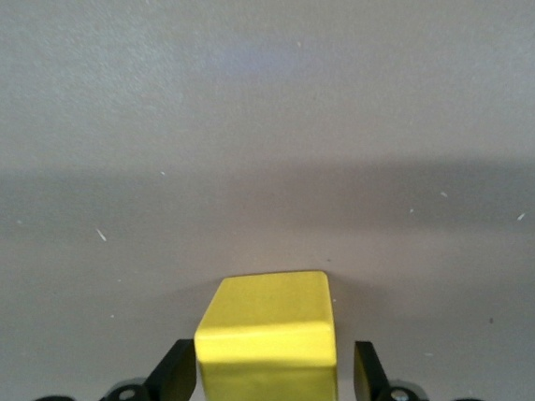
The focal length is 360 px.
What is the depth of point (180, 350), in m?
0.142
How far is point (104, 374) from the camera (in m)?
0.192
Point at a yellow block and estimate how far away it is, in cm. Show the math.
Location: (265, 336)
Opposite edges: (199, 361), (335, 352)
Size in the image = √((335 - 199)² + (361 - 352)²) = 136 px
True size ≈ 4.9 cm
Depth = focal length × true size / size in the image = 360 × 4.9 / 136 = 13.0 cm
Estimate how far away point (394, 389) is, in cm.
11.4
